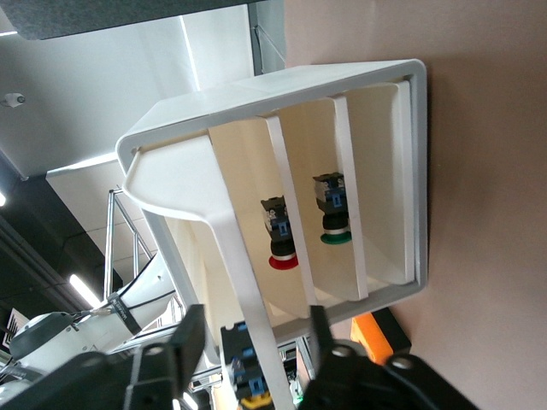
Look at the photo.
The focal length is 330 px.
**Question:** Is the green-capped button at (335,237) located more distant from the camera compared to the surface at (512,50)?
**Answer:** yes

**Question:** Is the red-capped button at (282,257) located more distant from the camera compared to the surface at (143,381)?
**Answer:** yes

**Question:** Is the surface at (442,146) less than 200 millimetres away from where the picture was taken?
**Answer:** no

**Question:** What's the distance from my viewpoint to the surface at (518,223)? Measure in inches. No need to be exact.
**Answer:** Approximately 10 inches.

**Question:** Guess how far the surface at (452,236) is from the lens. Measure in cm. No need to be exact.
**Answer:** Looks like 35 centimetres.

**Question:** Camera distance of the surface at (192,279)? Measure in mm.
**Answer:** Around 347 millimetres.

